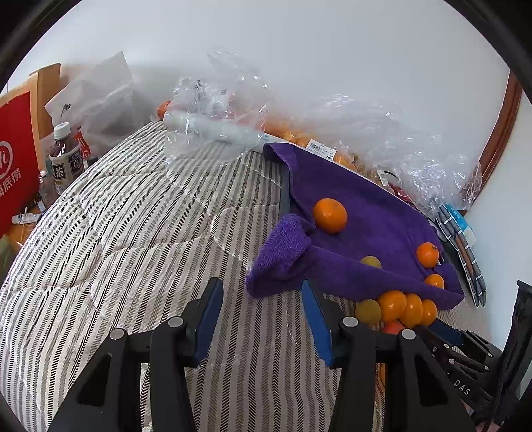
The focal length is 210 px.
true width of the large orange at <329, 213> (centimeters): 4.1
